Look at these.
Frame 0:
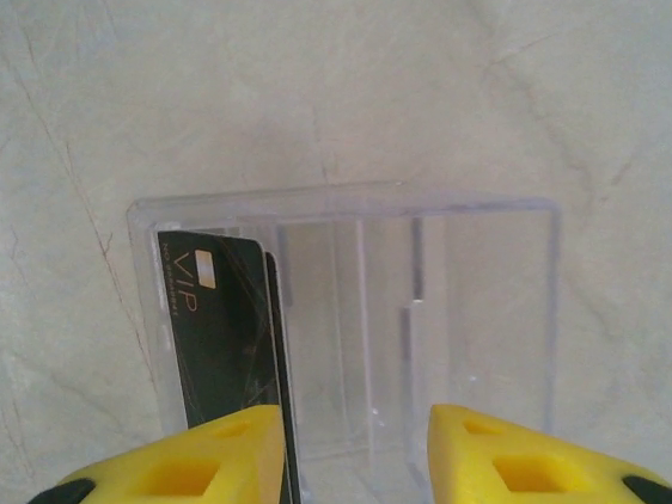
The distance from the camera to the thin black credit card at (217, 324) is 13.3 cm.
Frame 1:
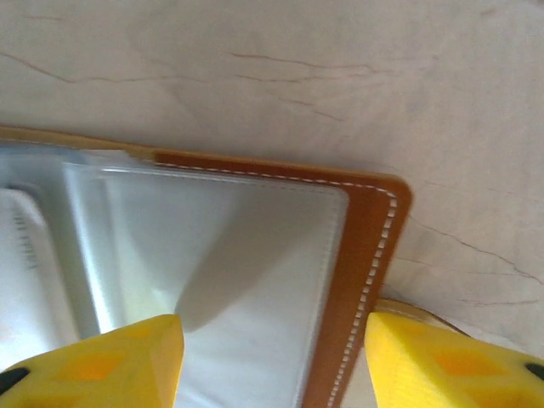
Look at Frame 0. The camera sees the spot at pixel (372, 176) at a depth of 16.7 cm.
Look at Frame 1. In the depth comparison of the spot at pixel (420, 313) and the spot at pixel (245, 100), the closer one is the spot at pixel (245, 100).
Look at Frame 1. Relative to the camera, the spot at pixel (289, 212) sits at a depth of 8.6 cm.
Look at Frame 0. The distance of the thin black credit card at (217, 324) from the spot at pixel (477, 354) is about 10.7 cm.
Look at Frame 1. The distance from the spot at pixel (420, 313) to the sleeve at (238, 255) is 6.2 cm.
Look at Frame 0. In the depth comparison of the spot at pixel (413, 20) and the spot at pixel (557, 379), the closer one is the spot at pixel (413, 20).
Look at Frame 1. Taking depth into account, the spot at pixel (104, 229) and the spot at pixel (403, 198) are 7.9 cm apart.
